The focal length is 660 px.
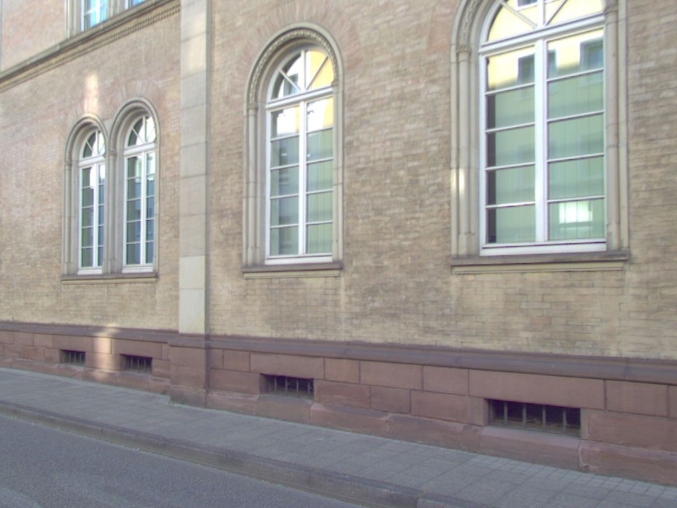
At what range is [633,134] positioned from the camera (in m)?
5.86

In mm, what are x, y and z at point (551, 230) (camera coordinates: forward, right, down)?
(6458, 1926, -206)

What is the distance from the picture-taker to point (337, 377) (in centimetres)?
732

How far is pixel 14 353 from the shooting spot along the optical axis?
12257mm

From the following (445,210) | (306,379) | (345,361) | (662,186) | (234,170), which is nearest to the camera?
(662,186)

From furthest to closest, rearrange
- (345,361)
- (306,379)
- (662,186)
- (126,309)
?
(126,309)
(306,379)
(345,361)
(662,186)

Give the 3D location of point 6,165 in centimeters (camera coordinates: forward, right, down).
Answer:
(1285, -682, -178)

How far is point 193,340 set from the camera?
8641 mm

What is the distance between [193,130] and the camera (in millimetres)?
8940

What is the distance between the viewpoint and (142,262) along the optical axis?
34.1ft

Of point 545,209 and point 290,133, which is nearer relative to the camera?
point 545,209

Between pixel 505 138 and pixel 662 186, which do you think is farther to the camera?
pixel 505 138

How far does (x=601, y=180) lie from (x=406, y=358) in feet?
8.04

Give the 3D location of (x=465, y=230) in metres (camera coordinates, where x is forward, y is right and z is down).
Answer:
(6.65, 1.20, -0.22)

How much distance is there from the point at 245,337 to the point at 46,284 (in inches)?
217

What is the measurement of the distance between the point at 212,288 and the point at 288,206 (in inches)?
58.7

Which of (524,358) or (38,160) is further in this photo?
(38,160)

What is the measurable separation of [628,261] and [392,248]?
2.21m

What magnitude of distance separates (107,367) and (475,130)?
22.7 feet

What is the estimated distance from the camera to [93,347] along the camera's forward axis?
10.6m

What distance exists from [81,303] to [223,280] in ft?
12.9

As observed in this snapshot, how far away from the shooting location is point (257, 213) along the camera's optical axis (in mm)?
8346

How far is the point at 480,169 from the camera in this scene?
6782 mm
